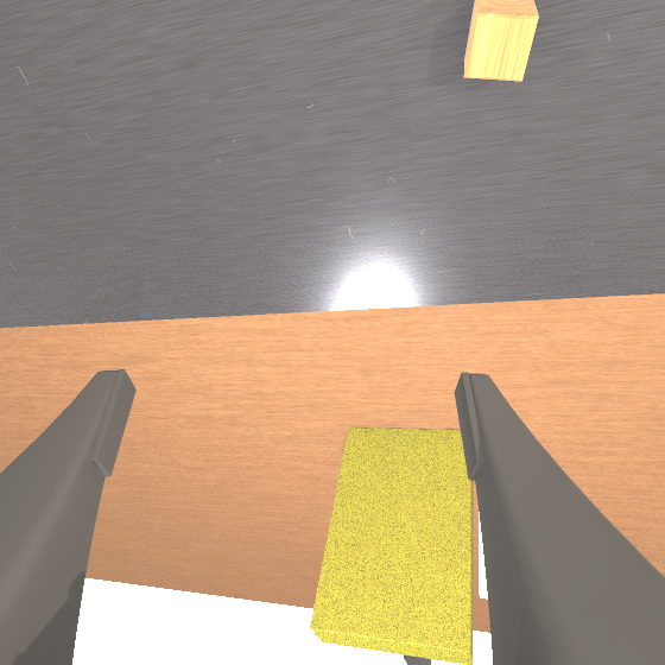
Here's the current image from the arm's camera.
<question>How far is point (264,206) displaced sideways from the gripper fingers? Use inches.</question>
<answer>Around 2.0 in to the left.</answer>
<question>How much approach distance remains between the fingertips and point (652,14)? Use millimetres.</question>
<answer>250 mm.</answer>
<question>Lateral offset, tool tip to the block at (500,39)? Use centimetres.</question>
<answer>Something like 10.0 cm to the right.</answer>
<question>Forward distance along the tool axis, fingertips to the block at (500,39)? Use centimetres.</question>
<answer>That'd be 23.2 cm.</answer>
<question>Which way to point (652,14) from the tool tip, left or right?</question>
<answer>From what I can see, right.</answer>
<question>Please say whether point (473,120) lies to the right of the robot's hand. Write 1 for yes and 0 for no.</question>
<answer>1</answer>
